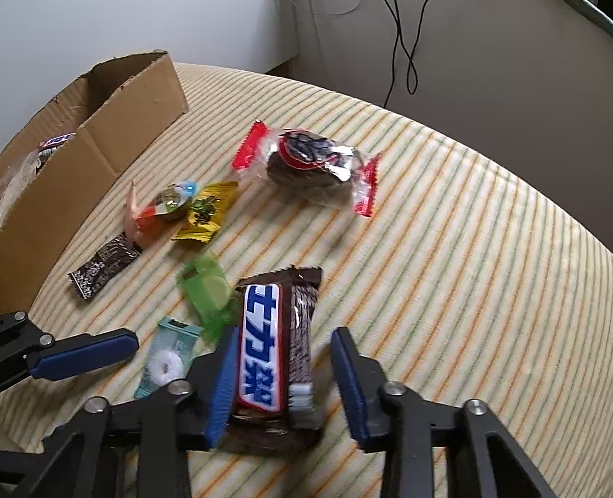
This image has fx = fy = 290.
- the spot at column 98, row 253 to the glossy brown chocolate bar at column 272, row 353 straight line (centimeters): 13.1
- the glossy brown chocolate bar at column 272, row 353 or the spot at column 336, row 146 farther away: spot at column 336, row 146
- the spot at column 98, row 253 or the spot at column 317, row 491 farther away: spot at column 98, row 253
- distance camera to the spot at column 326, row 175 (centimeters): 14.5
- closer one (the spot at column 353, row 287, the spot at column 94, row 418): spot at column 94, row 418
- camera range to the spot at column 93, row 402 (centimeters): 5.7
- 3D distance between the spot at column 336, row 146 and the spot at column 94, row 418 (centimeters): 16.0
